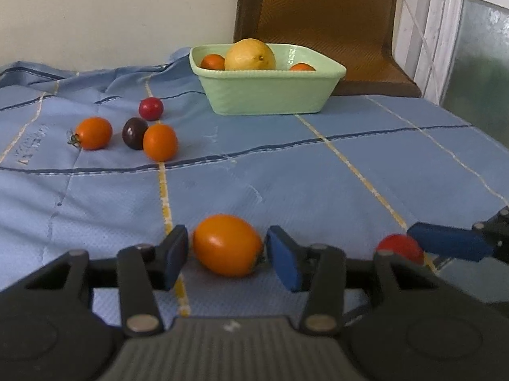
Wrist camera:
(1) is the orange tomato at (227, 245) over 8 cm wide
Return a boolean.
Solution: false
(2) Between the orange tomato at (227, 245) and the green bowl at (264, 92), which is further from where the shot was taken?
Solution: the green bowl
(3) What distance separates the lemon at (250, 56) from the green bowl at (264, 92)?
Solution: about 7.0 cm
